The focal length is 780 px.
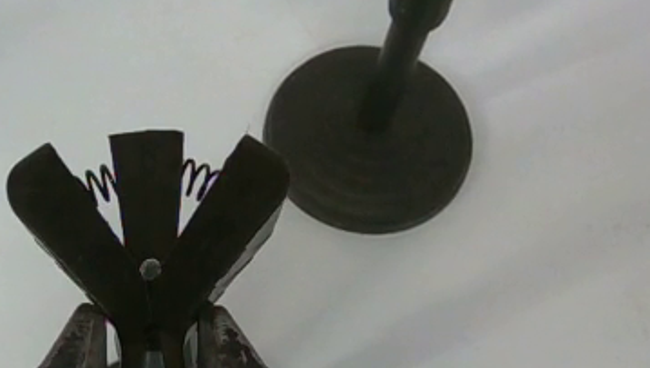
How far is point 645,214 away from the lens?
1.459ft

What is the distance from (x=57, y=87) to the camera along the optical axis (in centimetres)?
42.9

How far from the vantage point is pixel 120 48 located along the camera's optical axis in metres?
0.45

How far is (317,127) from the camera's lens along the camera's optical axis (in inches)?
16.66

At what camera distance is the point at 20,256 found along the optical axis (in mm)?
380

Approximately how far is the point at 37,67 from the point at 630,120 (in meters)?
0.33

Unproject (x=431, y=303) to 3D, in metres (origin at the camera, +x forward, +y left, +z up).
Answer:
(0.403, -0.051, -0.060)

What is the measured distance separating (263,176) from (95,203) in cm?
3.1

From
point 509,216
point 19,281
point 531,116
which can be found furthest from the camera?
point 531,116

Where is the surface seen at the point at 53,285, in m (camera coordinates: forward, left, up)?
(0.376, 0.138, -0.051)

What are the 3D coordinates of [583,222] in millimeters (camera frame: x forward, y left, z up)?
(438, -130, -21)

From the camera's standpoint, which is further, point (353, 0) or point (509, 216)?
point (353, 0)

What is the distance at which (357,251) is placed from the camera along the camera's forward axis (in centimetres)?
41.1

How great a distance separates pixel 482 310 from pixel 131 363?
303mm

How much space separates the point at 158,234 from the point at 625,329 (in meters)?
0.33

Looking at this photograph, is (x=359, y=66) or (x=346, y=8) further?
(x=346, y=8)

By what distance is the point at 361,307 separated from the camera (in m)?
0.40

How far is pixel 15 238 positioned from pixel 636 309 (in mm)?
314

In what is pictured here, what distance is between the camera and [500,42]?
1.588 ft

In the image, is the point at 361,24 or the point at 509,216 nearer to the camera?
the point at 509,216

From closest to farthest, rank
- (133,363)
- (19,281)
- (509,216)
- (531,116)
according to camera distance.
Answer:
(133,363), (19,281), (509,216), (531,116)

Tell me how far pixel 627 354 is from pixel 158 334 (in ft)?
1.08

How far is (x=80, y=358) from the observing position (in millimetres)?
105
